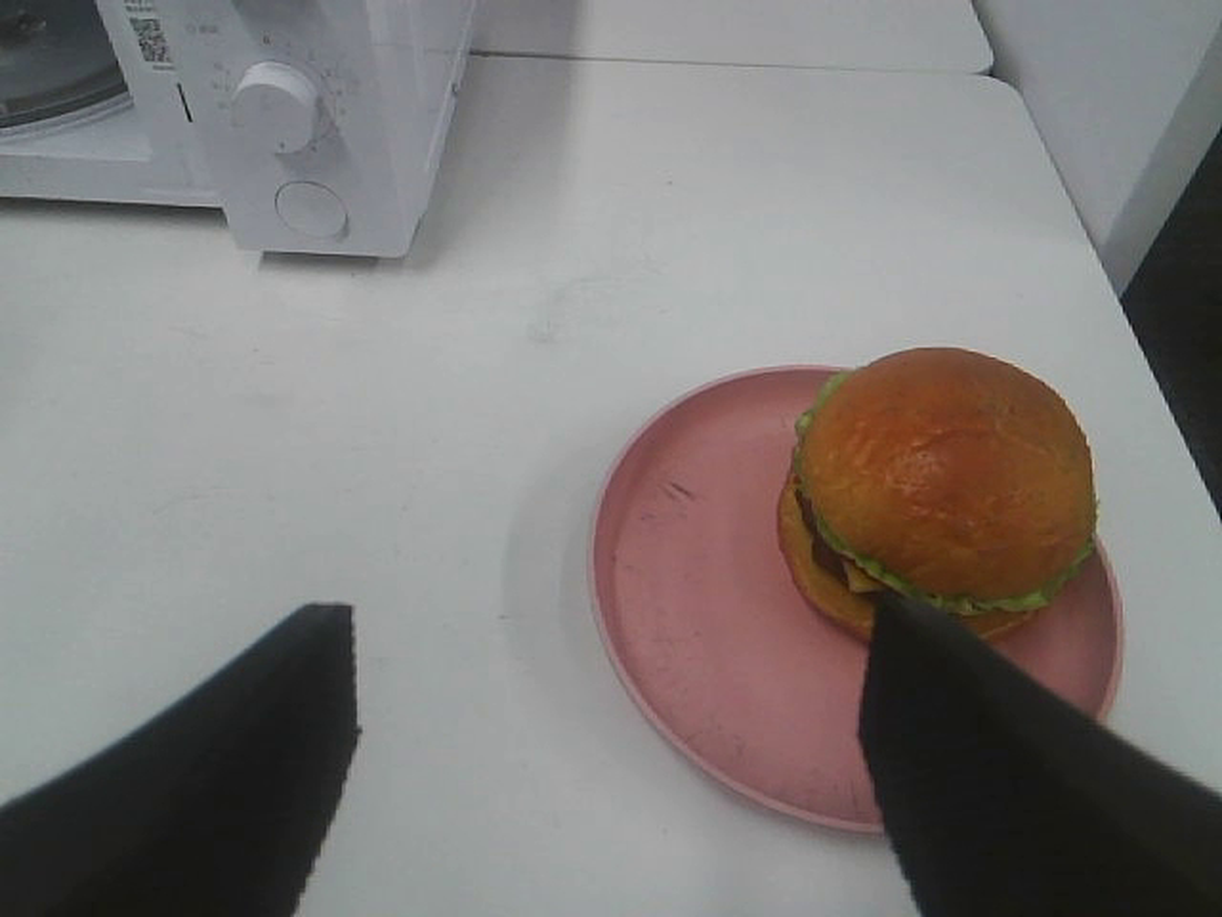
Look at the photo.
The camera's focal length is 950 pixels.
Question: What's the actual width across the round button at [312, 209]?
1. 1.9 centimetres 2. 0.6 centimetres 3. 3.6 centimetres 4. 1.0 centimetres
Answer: 3. 3.6 centimetres

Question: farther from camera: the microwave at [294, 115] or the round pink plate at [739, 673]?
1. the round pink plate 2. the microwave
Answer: 2. the microwave

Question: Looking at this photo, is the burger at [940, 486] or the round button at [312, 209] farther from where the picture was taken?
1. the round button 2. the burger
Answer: 1. the round button

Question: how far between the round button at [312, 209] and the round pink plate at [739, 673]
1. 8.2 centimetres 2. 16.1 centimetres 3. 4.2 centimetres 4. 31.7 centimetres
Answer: 4. 31.7 centimetres

